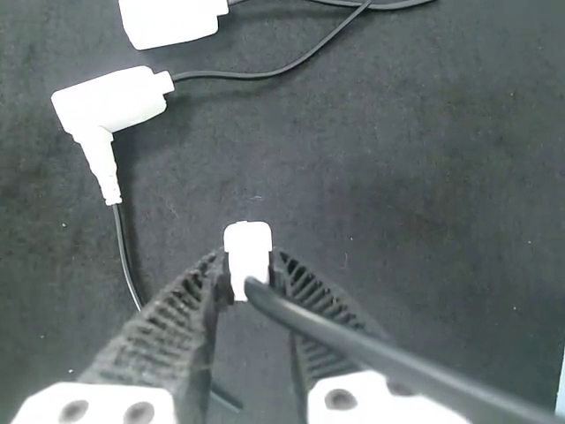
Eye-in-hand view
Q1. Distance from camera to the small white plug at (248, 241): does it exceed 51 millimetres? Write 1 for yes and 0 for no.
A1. 1

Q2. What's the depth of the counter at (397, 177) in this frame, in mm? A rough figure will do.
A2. 227 millimetres

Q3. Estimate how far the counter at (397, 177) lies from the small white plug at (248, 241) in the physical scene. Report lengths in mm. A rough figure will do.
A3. 130 millimetres

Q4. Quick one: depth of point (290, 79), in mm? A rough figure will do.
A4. 229 millimetres

